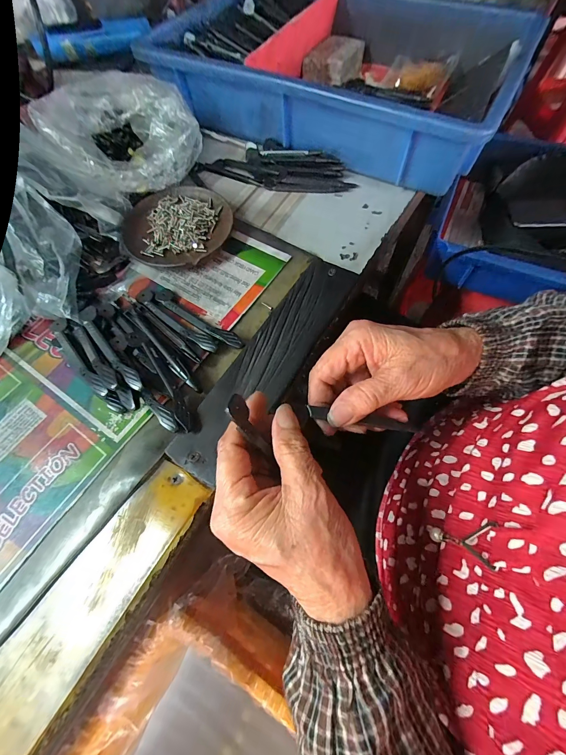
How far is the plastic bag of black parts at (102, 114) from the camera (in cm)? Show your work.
Endpoints: (31, 123), (199, 124)
True size: about 18.9 cm
Size in pixels = sqrt((199 - 31)^2 + (124 - 123)^2) = 168 px
Focal length: about 300 px
Distance = focal length * true size / size in pixels = 300 * 18.9 / 168 = 33.8 cm
